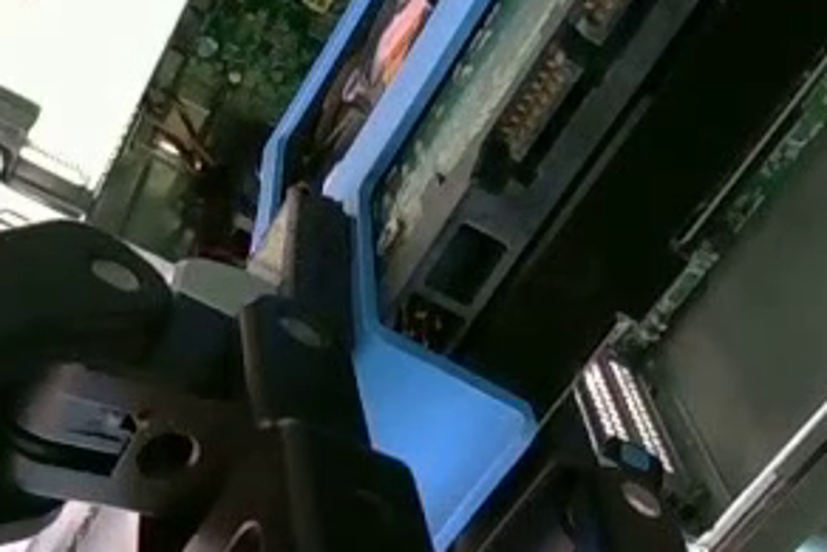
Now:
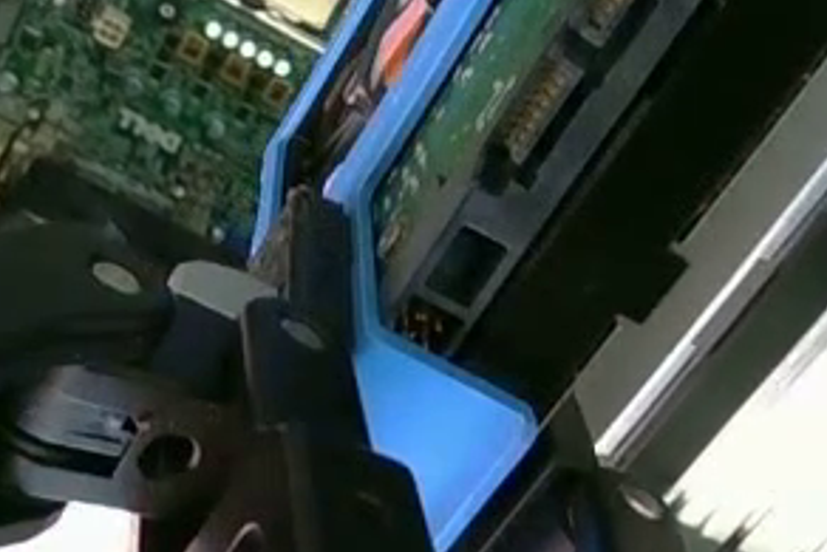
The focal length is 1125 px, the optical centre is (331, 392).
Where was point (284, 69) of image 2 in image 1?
hidden
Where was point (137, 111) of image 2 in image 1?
hidden
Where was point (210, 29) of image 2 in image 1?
out of view
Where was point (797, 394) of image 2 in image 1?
out of view
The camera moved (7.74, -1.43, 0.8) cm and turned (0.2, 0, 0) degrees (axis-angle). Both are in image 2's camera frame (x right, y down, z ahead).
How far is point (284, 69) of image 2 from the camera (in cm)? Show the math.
In image 1: hidden, so can't triangulate
Estimated depth ≈ 43.0 cm
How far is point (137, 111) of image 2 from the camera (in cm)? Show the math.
In image 1: hidden, so can't triangulate
Estimated depth ≈ 44.3 cm
